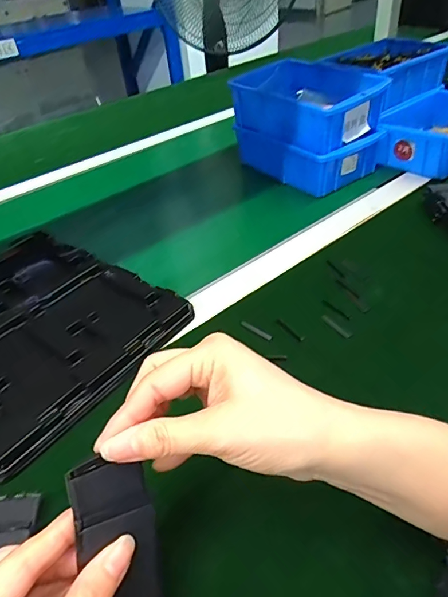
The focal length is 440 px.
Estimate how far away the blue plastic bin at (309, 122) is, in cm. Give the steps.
Opposite edges: (228, 84), (381, 111)
Real span ≈ 22.8 cm
Span in pixels = sqrt((381 - 228)^2 + (111 - 84)^2) = 155 px
Depth = focal length * real span / span in pixels = 440 * 22.8 / 155 = 64.7 cm
